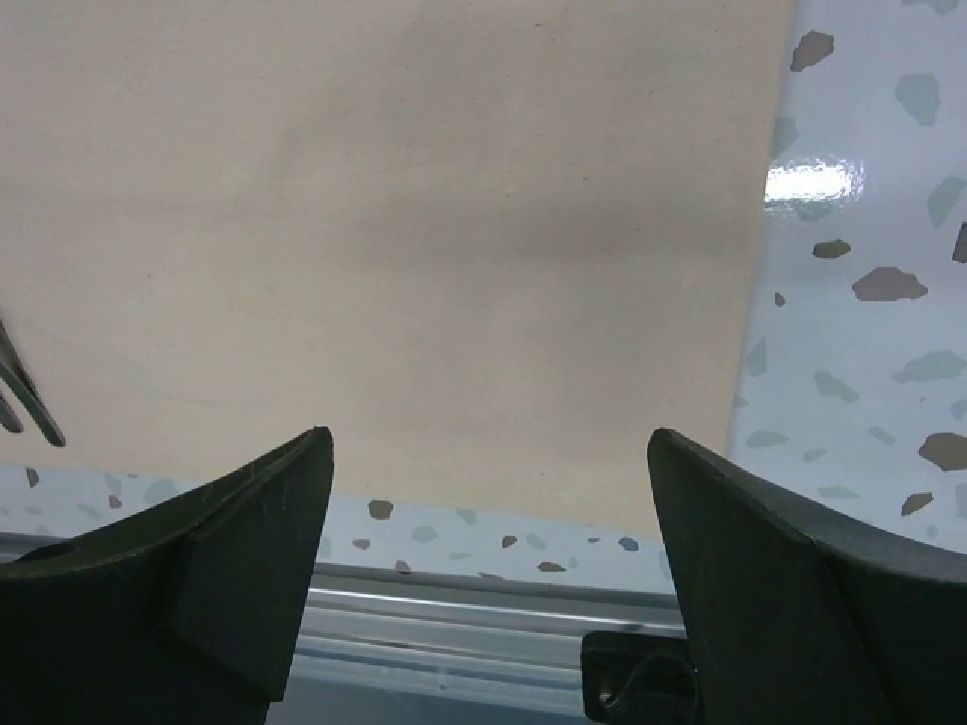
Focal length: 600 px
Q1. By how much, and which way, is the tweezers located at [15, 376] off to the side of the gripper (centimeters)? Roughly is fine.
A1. left 23 cm

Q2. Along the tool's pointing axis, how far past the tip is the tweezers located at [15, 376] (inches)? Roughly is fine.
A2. 4 in

